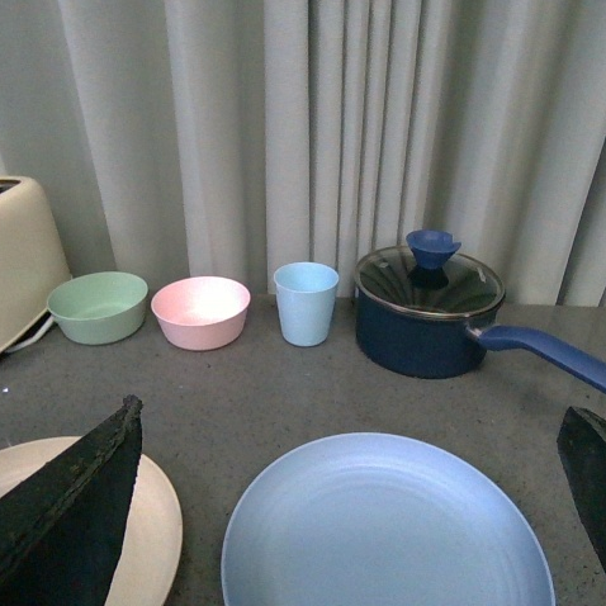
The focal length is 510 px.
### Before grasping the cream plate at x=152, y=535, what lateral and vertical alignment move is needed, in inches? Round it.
Left 5 inches, then down 10 inches.

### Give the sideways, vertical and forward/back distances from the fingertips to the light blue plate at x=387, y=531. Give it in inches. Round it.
Right 2 inches, then down 11 inches, then forward 7 inches.

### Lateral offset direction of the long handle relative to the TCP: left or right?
Right.

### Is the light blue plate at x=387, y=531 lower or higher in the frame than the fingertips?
Lower.

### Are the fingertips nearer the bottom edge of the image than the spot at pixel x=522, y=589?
No.

